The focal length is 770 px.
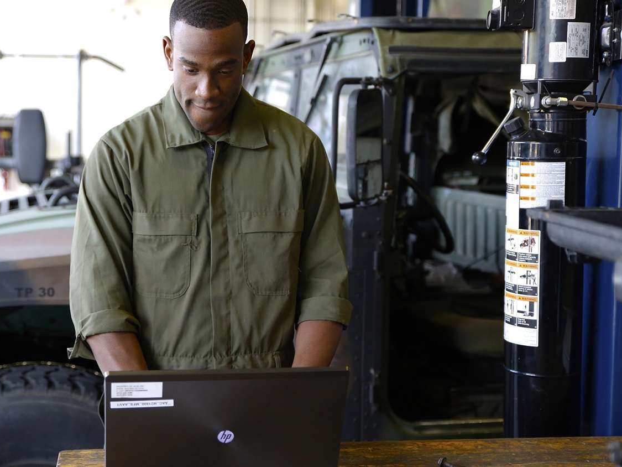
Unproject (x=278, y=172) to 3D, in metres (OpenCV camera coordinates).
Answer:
(-0.07, -0.13, 1.64)

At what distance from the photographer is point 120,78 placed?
847cm

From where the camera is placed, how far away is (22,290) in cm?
240

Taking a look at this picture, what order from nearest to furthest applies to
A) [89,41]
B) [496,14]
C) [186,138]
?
[186,138] → [496,14] → [89,41]

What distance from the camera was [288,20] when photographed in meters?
9.24

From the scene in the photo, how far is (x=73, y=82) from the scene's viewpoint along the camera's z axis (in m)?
8.40

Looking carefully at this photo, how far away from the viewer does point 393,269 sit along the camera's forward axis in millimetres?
3130

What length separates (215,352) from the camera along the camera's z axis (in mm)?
1610

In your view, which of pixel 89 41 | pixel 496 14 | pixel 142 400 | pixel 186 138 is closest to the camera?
pixel 142 400

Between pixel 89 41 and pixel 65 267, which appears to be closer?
pixel 65 267

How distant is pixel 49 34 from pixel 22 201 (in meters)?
5.71

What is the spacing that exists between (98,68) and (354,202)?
6666 mm

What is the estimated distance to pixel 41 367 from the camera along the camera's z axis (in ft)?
7.77

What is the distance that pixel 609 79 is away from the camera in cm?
206

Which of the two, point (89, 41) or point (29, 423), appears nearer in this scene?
point (29, 423)

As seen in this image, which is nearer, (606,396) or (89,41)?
(606,396)

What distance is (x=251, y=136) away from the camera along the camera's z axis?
1.63m

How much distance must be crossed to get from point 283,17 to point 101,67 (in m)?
2.26

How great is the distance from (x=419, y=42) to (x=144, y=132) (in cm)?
129

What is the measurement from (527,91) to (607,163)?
0.96ft

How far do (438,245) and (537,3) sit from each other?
1.64 meters

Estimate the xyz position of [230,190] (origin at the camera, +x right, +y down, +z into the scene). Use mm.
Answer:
(-168, -90, 1615)

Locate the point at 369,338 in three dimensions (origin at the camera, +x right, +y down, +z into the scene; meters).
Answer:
(0.19, 0.35, 2.58)
